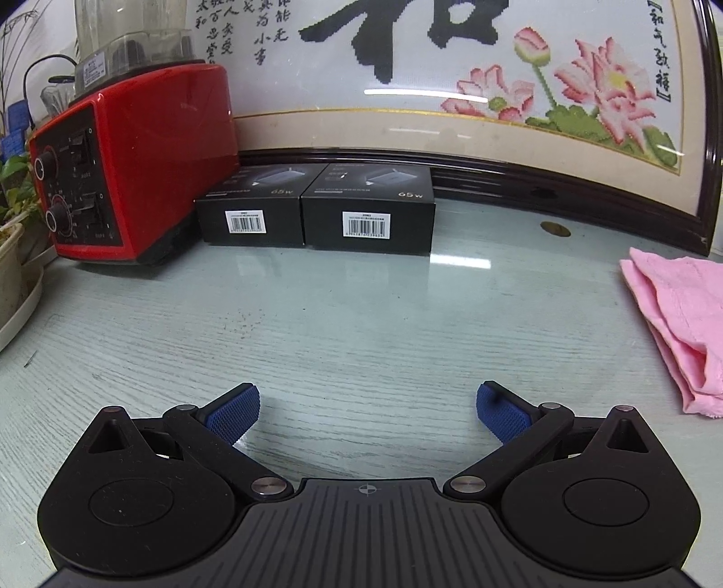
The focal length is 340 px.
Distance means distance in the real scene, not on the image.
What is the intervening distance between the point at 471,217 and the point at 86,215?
36.2cm

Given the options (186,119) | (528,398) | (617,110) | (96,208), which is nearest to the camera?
(528,398)

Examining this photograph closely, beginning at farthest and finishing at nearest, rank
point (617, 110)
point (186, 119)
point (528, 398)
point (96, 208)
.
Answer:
point (617, 110)
point (186, 119)
point (96, 208)
point (528, 398)

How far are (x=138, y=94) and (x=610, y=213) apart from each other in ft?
1.572

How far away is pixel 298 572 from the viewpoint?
38 mm

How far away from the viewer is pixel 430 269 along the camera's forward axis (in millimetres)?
248

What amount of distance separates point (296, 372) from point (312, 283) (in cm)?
7.9

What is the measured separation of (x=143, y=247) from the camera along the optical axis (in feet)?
0.728

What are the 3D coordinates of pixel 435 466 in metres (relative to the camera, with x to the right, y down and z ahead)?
(0.029, 0.069, 0.133)

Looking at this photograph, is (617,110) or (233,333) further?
(617,110)

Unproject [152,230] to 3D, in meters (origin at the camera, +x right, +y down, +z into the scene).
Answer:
(-0.174, -0.060, 0.227)

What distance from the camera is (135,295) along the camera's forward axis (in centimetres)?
22.9

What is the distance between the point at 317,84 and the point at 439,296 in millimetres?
291

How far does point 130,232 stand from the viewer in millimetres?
206

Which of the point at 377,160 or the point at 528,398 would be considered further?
the point at 377,160

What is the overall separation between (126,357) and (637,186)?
525 millimetres

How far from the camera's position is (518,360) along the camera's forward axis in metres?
0.178

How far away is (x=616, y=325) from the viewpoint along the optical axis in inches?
7.75

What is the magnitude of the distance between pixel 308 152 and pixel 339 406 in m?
0.307

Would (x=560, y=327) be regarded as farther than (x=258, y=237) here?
No

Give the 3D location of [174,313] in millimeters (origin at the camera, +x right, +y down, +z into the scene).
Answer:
(-137, 5, 211)

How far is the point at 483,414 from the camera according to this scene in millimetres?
136

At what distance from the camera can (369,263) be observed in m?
0.254
